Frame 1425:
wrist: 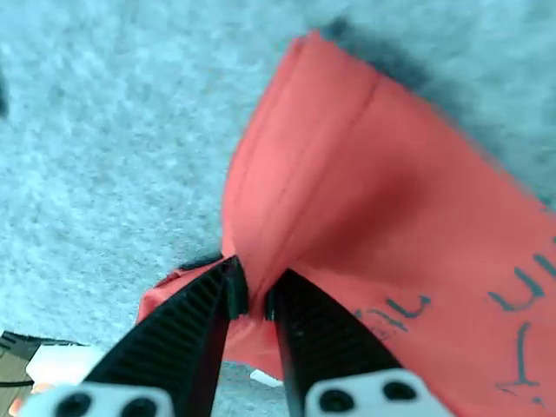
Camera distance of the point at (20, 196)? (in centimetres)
about 15.1cm
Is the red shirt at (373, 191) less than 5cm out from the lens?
no
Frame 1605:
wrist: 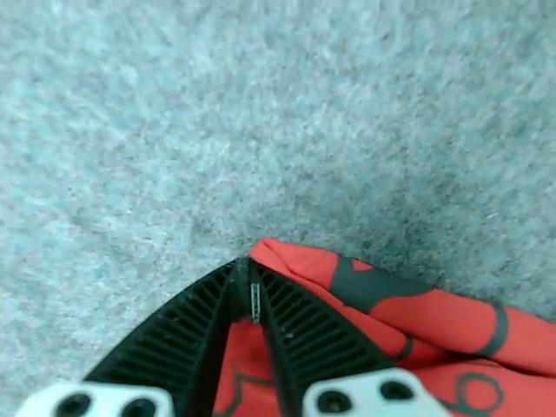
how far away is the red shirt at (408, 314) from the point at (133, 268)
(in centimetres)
about 8.7cm
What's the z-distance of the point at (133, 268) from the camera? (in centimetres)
about 12.7cm
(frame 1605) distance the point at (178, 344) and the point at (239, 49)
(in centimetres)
about 7.5cm
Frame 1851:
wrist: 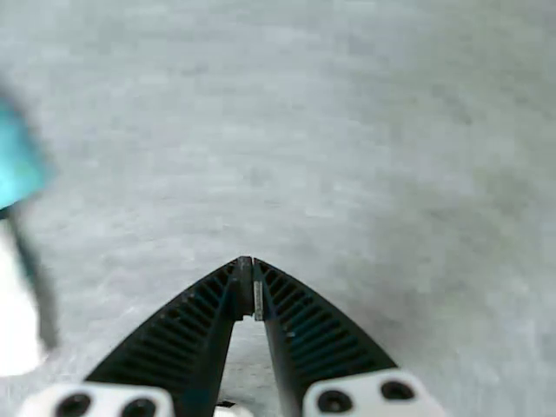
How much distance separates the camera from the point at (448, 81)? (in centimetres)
about 18.2cm
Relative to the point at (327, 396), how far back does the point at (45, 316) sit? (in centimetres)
about 17.3cm
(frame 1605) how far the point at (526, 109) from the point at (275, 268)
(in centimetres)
about 8.4cm
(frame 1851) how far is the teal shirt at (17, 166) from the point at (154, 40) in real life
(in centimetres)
about 8.4cm
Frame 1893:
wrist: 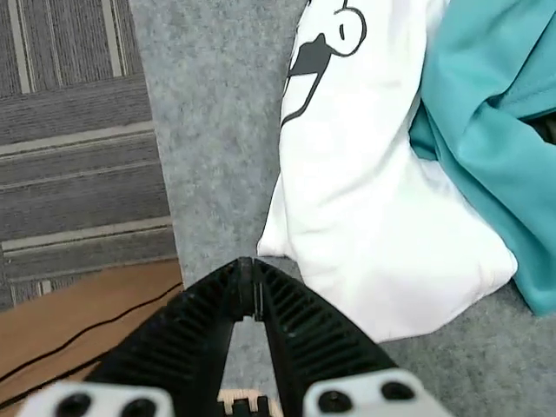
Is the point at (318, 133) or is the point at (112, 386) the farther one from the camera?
the point at (318, 133)
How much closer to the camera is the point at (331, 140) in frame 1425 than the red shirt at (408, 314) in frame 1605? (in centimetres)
2.4cm
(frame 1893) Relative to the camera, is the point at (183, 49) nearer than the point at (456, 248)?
no
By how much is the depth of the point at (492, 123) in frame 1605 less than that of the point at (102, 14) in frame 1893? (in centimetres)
91.6cm
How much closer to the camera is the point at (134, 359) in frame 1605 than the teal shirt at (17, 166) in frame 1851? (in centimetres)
9.4cm
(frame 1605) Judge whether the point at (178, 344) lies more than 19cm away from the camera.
no
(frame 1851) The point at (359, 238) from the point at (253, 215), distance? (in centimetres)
about 6.1cm
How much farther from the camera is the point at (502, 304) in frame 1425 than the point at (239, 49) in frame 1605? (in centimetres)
2.0cm
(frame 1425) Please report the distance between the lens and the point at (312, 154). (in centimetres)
about 9.8cm
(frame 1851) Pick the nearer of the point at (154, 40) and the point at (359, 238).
the point at (154, 40)
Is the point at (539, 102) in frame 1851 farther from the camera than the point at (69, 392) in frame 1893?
yes
